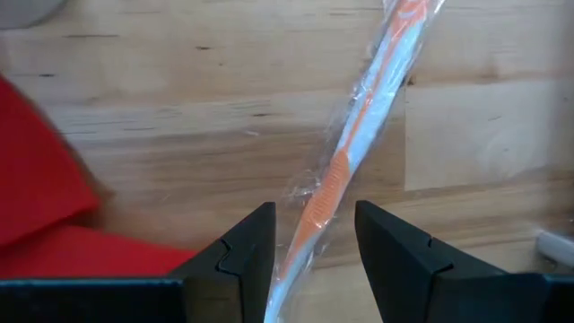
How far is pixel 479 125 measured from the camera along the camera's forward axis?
12.6 cm

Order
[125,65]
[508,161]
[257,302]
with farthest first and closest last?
1. [508,161]
2. [125,65]
3. [257,302]

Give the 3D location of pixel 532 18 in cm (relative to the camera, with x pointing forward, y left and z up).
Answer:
(12.1, -10.1, 6.0)

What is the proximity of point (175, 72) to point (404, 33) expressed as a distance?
9.2 centimetres

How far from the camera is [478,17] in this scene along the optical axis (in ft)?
0.39

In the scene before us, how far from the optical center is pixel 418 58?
4.67 inches

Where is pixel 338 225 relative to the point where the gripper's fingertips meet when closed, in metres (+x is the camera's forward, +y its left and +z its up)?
(0.017, -0.009, -0.009)

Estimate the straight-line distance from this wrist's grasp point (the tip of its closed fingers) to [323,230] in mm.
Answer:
20

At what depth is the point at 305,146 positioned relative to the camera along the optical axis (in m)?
0.12

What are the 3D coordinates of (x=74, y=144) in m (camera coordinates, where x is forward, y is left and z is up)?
(0.110, 0.083, 0.006)

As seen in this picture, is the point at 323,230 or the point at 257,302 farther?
the point at 323,230

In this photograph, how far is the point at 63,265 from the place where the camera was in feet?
0.34

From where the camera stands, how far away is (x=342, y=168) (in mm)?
122

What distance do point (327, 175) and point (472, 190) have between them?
0.07 m

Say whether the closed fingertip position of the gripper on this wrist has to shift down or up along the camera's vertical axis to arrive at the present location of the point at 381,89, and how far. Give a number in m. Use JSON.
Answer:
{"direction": "up", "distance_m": 0.048}

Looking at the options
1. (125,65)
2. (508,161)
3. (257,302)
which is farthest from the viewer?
(508,161)

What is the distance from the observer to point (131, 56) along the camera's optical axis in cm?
10.8

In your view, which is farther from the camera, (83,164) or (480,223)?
(480,223)

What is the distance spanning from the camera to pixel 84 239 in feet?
0.35

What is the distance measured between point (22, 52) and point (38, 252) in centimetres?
7.2

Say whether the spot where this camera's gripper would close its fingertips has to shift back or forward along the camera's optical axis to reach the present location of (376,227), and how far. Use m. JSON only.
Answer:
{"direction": "back", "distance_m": 0.023}

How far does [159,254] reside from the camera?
114mm

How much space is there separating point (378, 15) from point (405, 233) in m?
0.09

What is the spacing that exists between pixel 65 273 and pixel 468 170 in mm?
166

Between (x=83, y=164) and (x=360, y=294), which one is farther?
(x=360, y=294)

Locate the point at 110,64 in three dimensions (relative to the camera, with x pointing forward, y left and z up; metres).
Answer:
(0.108, 0.068, 0.036)

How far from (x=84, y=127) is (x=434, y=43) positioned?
14.2cm
